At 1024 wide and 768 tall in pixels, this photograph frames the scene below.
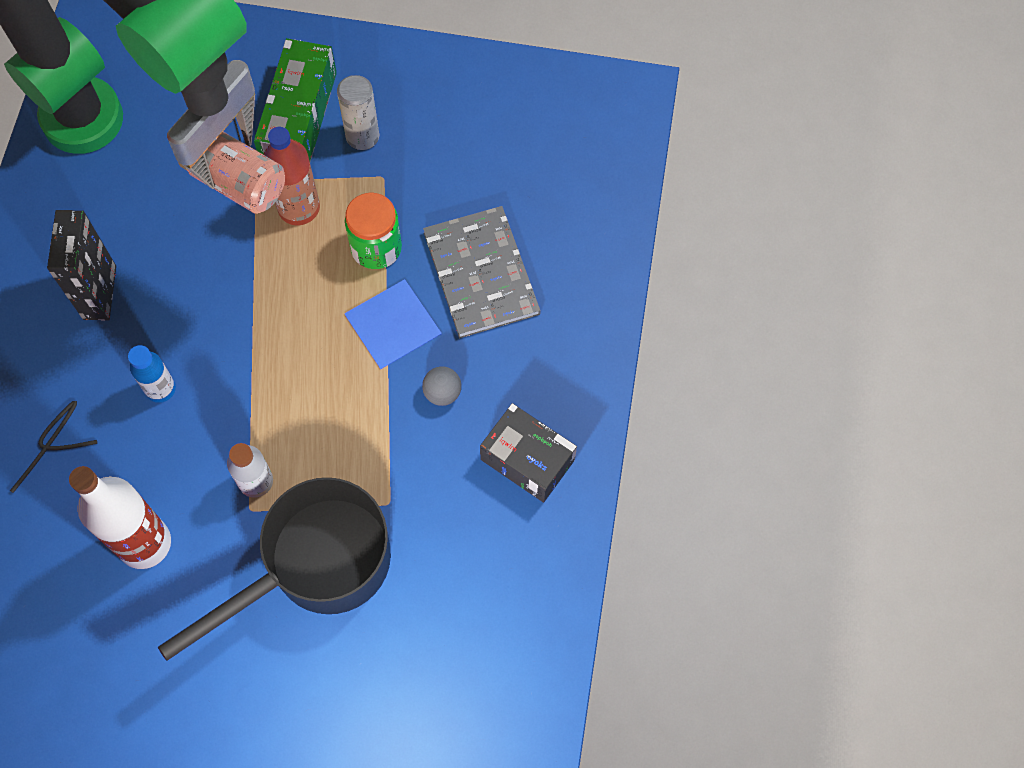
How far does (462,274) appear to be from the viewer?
78.96 inches

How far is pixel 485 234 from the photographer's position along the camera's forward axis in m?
2.031

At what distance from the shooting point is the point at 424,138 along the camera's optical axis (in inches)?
83.05

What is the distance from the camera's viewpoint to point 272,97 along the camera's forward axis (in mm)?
2048

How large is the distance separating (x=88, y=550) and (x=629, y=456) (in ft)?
4.005

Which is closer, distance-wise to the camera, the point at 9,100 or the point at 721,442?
the point at 721,442

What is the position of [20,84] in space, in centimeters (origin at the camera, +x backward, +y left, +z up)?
(-198.0, 73.1, 44.5)

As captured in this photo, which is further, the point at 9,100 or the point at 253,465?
the point at 9,100

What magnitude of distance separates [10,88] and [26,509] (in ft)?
5.004

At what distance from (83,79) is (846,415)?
1.647 meters

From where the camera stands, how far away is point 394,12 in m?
3.144

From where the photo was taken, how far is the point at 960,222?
9.699 ft

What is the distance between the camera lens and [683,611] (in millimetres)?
2631

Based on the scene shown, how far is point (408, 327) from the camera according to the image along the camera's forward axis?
198.7cm

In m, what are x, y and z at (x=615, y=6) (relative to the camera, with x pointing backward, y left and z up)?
(-3.157, -0.245, 0.895)

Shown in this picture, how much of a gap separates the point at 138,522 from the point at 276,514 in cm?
19.0

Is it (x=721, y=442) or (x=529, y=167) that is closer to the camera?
(x=529, y=167)

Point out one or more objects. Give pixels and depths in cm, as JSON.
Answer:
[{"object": "bottle", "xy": [249, 470], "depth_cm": 180.3}]
